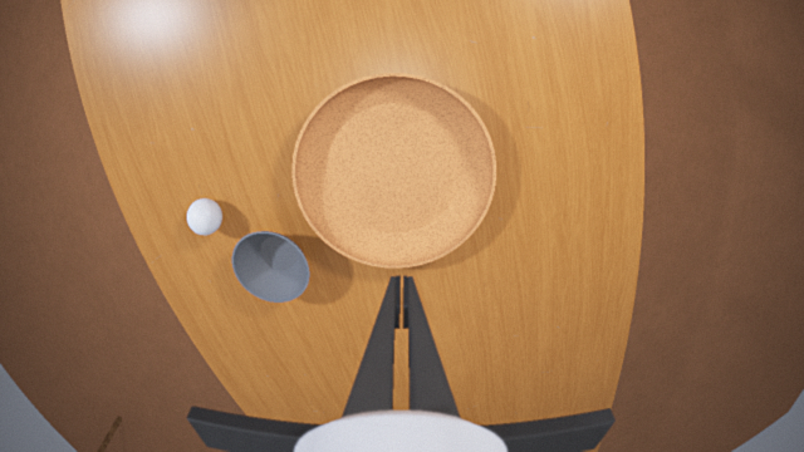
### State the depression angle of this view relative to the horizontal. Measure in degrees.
65

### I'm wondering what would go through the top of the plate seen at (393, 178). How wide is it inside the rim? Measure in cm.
19

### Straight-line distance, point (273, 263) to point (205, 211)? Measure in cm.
10

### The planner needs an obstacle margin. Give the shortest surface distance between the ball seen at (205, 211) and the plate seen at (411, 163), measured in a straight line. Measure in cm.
9

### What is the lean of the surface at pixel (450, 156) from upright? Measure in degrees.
90

